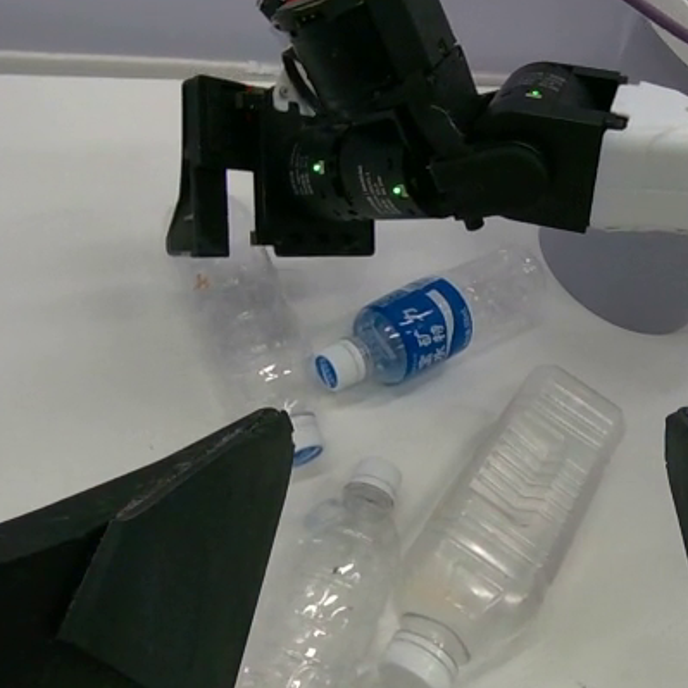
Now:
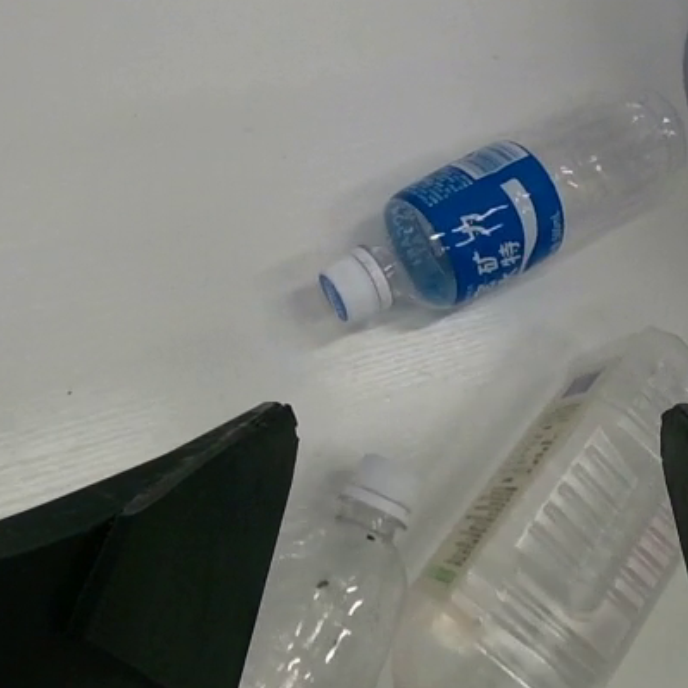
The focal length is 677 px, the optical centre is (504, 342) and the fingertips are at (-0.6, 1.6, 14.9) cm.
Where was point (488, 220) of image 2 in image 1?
[421, 311]
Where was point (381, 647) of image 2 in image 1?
[381, 597]
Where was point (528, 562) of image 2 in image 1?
[482, 501]
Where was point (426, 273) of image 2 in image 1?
[385, 353]
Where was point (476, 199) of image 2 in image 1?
[412, 302]
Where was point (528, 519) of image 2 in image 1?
[477, 476]
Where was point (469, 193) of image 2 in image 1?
[407, 299]
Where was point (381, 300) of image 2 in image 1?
[359, 370]
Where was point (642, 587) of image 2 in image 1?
[563, 510]
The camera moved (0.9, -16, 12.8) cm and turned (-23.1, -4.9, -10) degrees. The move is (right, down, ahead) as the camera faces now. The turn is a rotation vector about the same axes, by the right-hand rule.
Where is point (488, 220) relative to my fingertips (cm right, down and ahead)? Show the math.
Same point in image 1: (421, 311)
Lens distortion: small
Corrected for the turn = (421, 311) rotated by (23.1, 4.9, 10) degrees = (507, 8)
Disparity in y = 8 - 220 = -212 px
Pixels from centre = 8 - 342 = -334 px
Depth = (focal length * move down - pixels from centre * move ahead) / disparity = (677 * (-16) - (-334) * 12.8) / (-212) = (-10832 - (-4275.2)) / (-212) = -6556.8 / (-212) = 30.9 cm
Right of the camera = (x - centre x) * depth / focal length = (488 - 504) * 30.9 / 677 = -0.7 cm
Down from the camera = (y - centre y) * depth / focal length = (220 - 342) * 30.9 / 677 = -5.6 cm
Offset = (right, down, depth) - fingertips = (-0.7, -5.6, 30.9) - (-0.6, 1.6, 14.9) = (-0.1, -7.2, 16.0) cm
Between the fingers? no
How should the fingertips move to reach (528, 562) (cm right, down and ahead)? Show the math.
Same point in image 1: (482, 501)
Lens distortion: small
Corrected for the turn = (482, 501) rotated by (23.1, 4.9, 10) degrees = (537, 224)
Disparity in y = 224 - 562 = -338 px
Pixels from centre = 224 - 342 = -118 px
Depth = (focal length * move down - pixels from centre * move ahead) / disparity = (677 * (-16) - (-118) * 12.8) / (-338) = (-10832 - (-1510.4)) / (-338) = -9321.6 / (-338) = 27.6 cm
Right of the camera = (x - centre x) * depth / focal length = (528 - 504) * 27.6 / 677 = 1.0 cm
Down from the camera = (y - centre y) * depth / focal length = (562 - 342) * 27.6 / 677 = 9.0 cm
Offset = (right, down, depth) - fingertips = (1.0, 9.0, 27.6) - (-0.6, 1.6, 14.9) = (1.6, 7.4, 12.7) cm
Between the fingers? no
